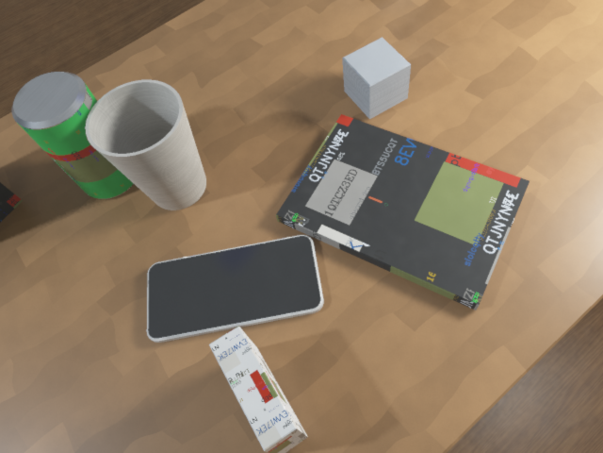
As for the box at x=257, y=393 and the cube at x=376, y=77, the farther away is the cube.
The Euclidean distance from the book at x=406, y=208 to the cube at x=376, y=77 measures 14 cm.
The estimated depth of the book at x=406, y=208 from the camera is 45 cm.
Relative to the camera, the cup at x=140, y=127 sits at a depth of 47 cm.
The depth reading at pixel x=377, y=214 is 45 cm.
